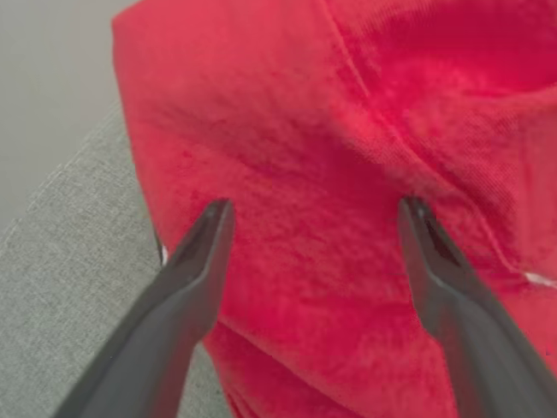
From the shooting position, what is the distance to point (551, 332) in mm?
135

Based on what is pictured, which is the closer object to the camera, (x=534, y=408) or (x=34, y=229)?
(x=534, y=408)

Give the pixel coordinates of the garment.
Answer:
(369, 104)

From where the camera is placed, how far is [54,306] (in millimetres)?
175

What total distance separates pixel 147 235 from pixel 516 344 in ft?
0.49

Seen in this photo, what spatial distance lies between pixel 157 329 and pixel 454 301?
0.05 meters

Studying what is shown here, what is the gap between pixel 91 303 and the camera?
0.17 m

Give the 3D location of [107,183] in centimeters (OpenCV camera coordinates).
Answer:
(-7.7, -1.2, 19.2)

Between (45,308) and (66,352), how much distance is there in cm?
2.1

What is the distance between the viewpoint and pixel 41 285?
7.05 inches

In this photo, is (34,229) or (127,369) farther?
(34,229)

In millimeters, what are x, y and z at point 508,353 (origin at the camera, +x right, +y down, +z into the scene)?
(35, 22, 62)

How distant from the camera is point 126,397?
6.4 centimetres

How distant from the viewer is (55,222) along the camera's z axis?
18.9 cm

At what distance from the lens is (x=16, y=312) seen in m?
0.18

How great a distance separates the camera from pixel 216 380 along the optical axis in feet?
0.52
